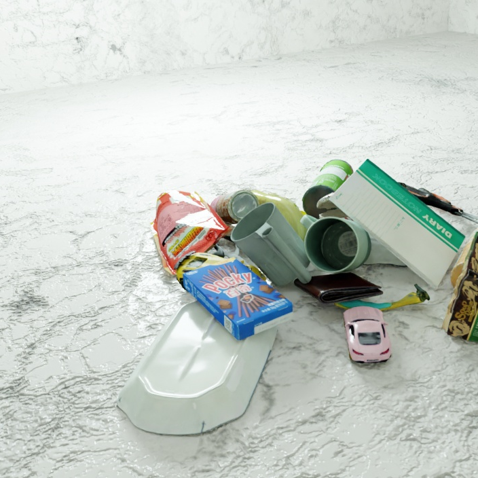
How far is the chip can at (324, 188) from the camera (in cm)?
118.7
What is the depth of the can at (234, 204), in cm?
111.9
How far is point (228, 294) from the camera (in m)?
0.832
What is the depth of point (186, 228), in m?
1.058
